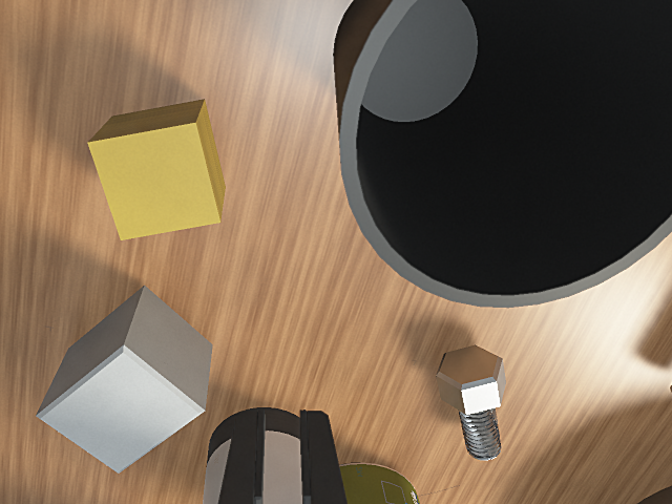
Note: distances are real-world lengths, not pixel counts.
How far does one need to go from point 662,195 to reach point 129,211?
0.143m

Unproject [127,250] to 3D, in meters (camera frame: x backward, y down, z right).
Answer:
(-0.223, -0.001, -0.081)

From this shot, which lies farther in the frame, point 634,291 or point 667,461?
point 667,461

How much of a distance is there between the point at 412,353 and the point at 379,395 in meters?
0.026

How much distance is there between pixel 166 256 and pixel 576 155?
0.150 m

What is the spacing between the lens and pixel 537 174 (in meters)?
0.156

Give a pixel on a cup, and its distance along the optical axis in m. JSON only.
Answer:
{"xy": [529, 135], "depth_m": 0.167}

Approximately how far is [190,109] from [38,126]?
2.25 inches

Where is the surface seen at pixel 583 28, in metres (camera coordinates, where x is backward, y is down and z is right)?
(-0.143, -0.053, 0.058)

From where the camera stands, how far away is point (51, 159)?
204 millimetres

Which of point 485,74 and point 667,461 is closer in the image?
point 485,74

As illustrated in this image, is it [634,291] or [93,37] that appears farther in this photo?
[634,291]

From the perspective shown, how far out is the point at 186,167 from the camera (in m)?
0.177

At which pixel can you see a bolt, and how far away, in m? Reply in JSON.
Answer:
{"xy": [475, 396], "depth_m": 0.243}

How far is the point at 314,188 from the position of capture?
22.1 cm

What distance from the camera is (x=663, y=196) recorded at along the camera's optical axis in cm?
12.3

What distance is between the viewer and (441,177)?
6.76 inches

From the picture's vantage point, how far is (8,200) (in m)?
0.208

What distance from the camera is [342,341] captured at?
25.4cm

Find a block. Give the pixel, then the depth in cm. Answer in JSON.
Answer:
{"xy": [160, 169], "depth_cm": 17.7}
